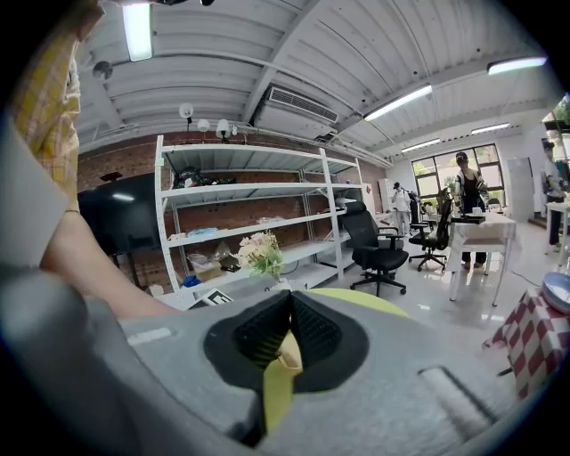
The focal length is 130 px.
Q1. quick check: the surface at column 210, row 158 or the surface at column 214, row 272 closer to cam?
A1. The surface at column 214, row 272, by the look of it.

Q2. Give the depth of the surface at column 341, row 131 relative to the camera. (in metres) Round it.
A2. I'd estimate 2.5m.

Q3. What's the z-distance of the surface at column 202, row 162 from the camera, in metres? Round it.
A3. Its depth is about 1.4m.

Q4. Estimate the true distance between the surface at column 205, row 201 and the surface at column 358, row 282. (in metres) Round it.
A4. Roughly 2.3m.

